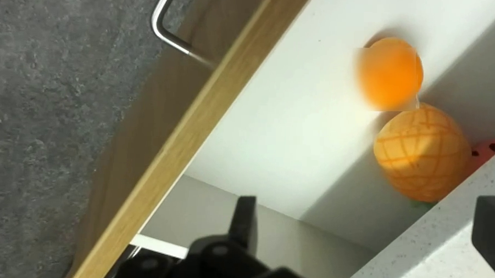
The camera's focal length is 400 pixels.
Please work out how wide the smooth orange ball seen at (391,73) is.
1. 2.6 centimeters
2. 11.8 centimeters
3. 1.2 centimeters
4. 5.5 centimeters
4.
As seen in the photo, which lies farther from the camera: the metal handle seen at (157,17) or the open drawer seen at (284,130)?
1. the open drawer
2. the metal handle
1.
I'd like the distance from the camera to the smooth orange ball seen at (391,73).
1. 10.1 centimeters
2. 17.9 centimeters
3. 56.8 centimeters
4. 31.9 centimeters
4.
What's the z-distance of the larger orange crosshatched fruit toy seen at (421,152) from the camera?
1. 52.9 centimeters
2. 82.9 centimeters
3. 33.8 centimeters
3.
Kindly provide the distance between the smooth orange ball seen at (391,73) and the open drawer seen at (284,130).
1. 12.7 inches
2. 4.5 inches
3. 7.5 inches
2.
